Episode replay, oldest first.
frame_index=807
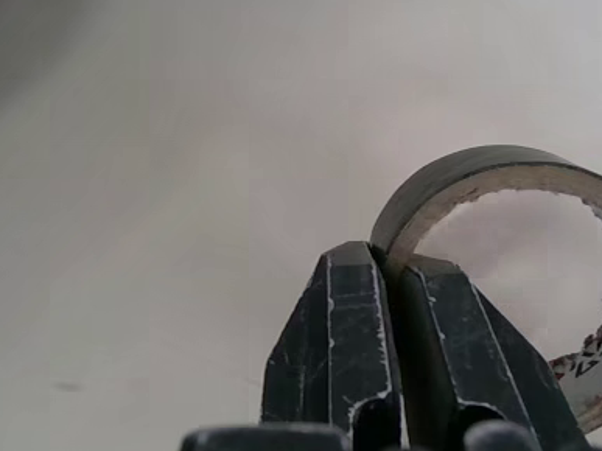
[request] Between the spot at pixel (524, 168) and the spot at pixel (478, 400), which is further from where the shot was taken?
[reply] The farther one is the spot at pixel (524, 168).
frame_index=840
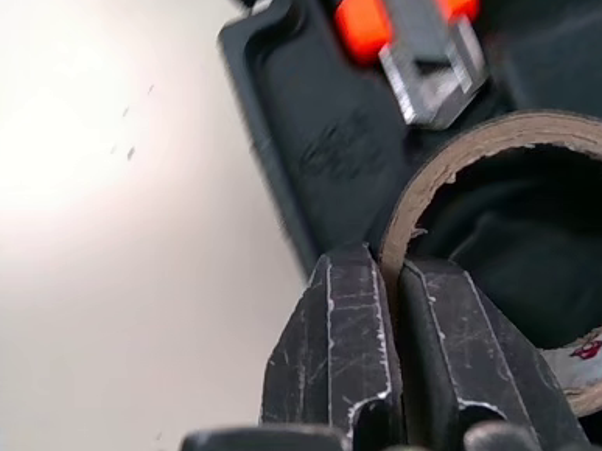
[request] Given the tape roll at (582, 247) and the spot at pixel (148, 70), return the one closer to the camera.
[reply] The tape roll at (582, 247) is in front.
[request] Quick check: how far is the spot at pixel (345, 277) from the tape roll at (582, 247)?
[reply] Roughly 4.6 cm.
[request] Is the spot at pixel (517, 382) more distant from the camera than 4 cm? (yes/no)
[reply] yes
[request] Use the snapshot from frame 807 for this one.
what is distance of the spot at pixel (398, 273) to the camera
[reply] About 9.9 cm from the camera.
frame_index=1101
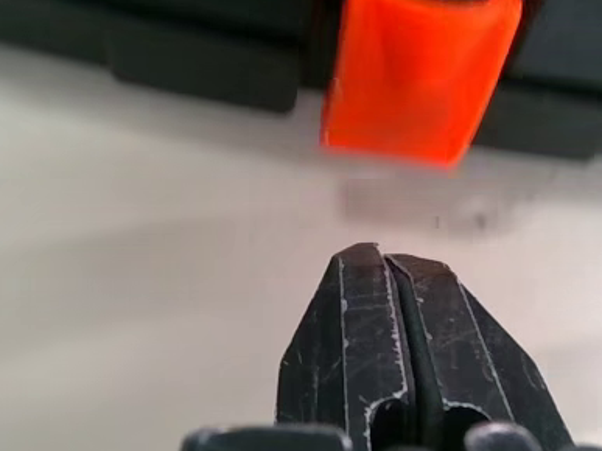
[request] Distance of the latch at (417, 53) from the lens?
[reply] Somewhere near 10.7 cm.
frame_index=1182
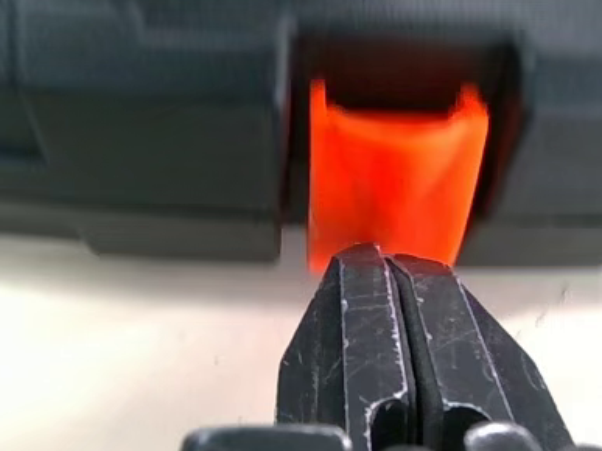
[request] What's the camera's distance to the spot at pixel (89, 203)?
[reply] It's 11.5 cm away.
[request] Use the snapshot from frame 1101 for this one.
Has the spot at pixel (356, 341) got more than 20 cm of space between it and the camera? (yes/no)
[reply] no
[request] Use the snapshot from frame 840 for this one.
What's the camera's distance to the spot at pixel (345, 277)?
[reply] Roughly 8.7 cm from the viewpoint.
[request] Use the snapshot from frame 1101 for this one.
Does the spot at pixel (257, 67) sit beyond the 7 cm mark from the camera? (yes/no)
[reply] yes
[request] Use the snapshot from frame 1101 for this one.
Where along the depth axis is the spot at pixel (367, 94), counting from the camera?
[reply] It's 11.5 cm away.
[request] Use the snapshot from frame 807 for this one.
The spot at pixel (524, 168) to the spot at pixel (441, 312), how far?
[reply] Somewhere around 4.2 cm.
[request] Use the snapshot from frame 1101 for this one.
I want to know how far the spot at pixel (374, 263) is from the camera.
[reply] I'd say 8.7 cm.
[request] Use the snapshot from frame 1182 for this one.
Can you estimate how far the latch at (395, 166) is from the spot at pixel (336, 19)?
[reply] About 2.4 cm apart.
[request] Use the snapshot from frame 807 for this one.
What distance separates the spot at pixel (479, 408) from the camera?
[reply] Close to 6.1 cm.
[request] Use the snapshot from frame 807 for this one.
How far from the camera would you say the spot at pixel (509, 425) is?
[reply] Looks like 5.9 cm.
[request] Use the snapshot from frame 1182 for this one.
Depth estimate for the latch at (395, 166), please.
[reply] Its depth is about 9.5 cm.
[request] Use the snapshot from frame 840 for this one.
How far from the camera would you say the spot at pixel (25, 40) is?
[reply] Roughly 17.4 cm.
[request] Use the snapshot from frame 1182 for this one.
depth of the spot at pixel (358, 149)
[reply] It's 9.4 cm away.
